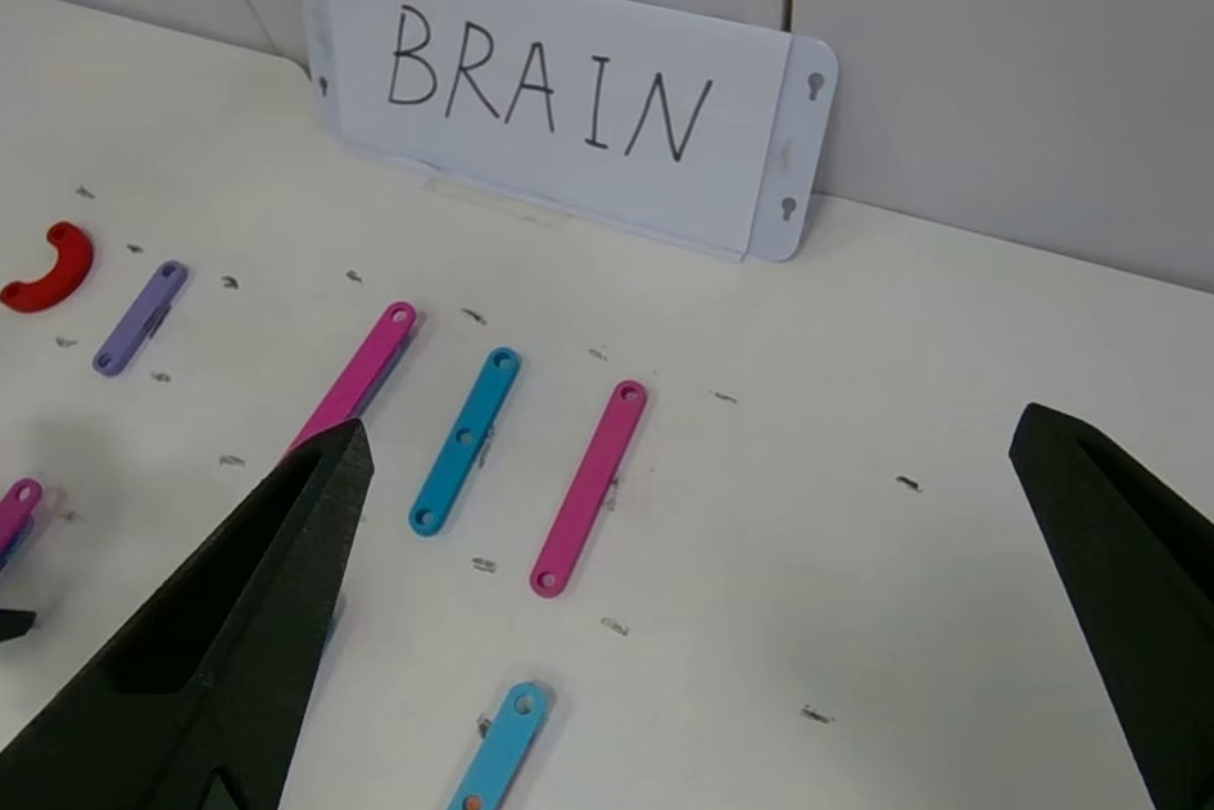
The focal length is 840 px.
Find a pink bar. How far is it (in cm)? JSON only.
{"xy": [578, 515], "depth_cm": 43.6}
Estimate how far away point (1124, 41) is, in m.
0.362
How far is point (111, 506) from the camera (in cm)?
48.1
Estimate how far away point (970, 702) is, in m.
0.381
